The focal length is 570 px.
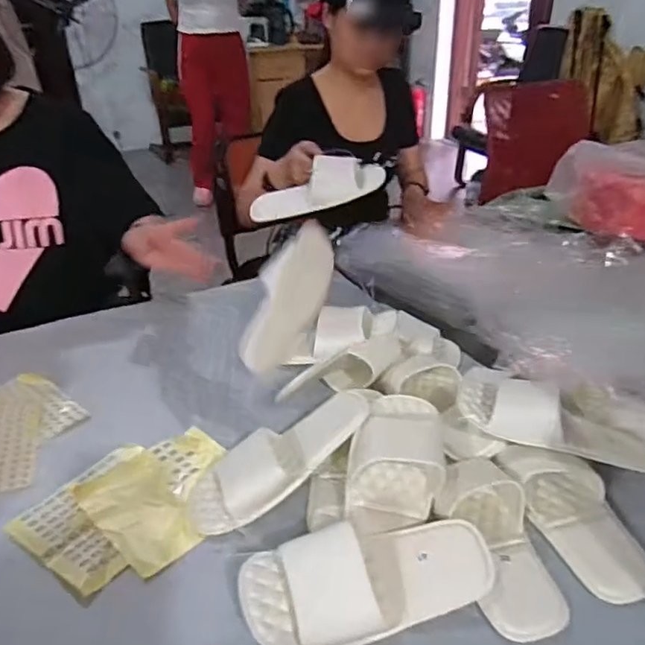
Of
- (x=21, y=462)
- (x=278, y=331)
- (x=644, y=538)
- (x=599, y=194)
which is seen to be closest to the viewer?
(x=644, y=538)

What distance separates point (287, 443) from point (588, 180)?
3.550 ft

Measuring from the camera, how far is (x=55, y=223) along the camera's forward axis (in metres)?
1.03

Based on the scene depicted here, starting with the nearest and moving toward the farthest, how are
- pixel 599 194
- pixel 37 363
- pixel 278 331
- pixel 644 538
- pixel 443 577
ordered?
pixel 443 577 < pixel 644 538 < pixel 278 331 < pixel 37 363 < pixel 599 194

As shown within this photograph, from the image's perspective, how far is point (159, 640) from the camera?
21.24 inches

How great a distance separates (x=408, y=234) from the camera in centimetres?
127.5

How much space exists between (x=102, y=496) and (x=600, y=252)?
3.144 feet

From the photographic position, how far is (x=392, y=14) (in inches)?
50.50

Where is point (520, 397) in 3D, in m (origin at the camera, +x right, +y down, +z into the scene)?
(0.230, 0.087, 0.657)

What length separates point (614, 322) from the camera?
1086mm

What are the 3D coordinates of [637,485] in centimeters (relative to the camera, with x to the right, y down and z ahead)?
(37.7, 19.6, 67.3)

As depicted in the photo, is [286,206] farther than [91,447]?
Yes

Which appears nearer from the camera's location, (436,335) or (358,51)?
(436,335)

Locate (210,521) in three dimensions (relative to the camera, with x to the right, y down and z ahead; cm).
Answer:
(-11.9, 21.3, 61.1)

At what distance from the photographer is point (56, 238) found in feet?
3.41

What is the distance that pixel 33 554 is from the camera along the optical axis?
1.964 ft

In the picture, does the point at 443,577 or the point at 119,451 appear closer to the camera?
the point at 443,577

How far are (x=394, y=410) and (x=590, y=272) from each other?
643mm

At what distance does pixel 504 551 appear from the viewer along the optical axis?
56.8 centimetres

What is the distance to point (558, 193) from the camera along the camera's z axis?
1.43 meters

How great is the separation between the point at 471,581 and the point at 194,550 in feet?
0.92

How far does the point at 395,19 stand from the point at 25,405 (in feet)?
3.61

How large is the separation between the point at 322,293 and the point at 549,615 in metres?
0.54
